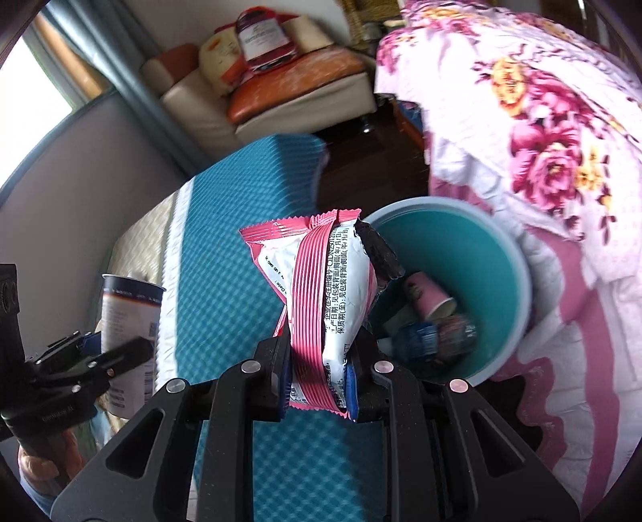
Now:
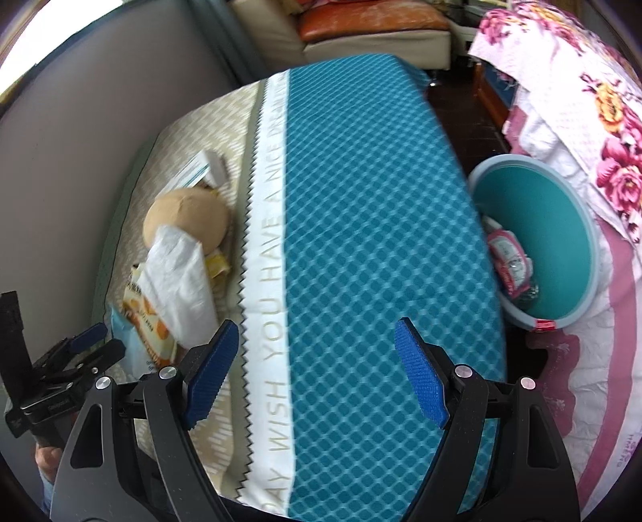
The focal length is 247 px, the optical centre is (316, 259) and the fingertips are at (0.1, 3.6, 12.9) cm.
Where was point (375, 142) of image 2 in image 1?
[235, 250]
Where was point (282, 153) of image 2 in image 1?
[178, 271]
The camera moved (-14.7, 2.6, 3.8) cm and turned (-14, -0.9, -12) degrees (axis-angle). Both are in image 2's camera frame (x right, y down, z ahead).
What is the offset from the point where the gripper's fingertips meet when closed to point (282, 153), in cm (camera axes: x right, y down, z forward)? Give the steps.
Same point in image 1: (178, 271)
Lens distortion: too large to triangulate
Estimated depth ≈ 27.3 cm
Right of the camera ≈ -4.0 cm
Down from the camera ≈ -12.6 cm
Offset = (right, down, depth) - fingertips = (-4.0, -12.6, 27.3) - (0.1, 3.6, 12.9) = (-4.1, -16.2, 14.4) cm
If I closed now, would that point be between the fingertips? no
